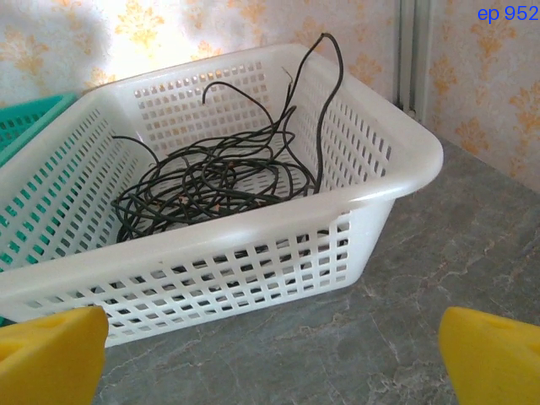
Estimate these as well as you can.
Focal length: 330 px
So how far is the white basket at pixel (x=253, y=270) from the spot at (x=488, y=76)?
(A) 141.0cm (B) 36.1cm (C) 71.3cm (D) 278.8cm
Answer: (B)
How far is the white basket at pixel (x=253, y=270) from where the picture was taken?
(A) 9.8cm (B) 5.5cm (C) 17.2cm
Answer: (C)
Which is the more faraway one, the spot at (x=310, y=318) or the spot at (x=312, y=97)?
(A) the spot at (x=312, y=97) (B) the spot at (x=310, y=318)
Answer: (A)
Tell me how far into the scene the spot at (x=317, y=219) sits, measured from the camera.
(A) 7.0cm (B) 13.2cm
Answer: (B)
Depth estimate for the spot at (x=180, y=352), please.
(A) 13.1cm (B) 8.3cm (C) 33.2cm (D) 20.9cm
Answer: (D)
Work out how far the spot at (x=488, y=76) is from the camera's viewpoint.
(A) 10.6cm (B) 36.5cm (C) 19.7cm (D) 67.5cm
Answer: (B)
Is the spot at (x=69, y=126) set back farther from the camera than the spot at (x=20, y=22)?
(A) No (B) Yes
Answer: (A)
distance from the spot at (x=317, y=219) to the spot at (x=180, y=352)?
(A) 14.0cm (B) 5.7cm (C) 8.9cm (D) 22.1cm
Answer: (A)
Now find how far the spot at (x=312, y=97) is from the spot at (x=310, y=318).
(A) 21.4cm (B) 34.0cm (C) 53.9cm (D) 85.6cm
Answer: (A)
